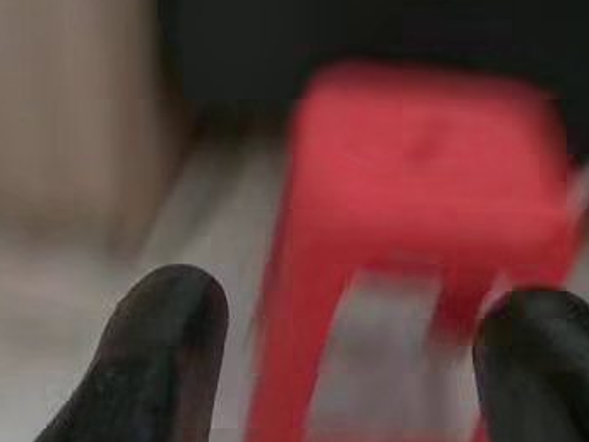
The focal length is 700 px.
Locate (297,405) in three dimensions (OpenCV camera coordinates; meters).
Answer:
(0.001, 0.209, 0.759)

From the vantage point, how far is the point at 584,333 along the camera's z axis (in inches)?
3.33

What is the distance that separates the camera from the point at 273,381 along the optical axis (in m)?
0.75

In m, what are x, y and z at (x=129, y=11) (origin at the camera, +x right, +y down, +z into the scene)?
(-0.238, -0.297, 1.009)

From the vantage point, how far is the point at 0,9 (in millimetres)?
940

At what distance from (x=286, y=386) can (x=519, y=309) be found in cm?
67.0

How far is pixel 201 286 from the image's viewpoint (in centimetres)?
9.6

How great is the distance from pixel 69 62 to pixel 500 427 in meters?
0.97

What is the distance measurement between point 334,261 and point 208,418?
0.56m

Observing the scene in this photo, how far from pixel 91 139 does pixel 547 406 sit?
103.2 cm

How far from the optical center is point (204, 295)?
0.09m

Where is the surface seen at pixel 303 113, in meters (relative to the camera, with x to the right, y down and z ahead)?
(0.009, -0.116, 0.772)

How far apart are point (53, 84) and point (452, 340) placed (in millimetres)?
702

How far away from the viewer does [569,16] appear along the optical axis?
1020 millimetres

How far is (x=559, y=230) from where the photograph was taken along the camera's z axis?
0.63 m

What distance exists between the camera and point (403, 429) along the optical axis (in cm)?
93.6

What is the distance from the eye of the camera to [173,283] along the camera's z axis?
9.6cm

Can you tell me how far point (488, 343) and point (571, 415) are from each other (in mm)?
31
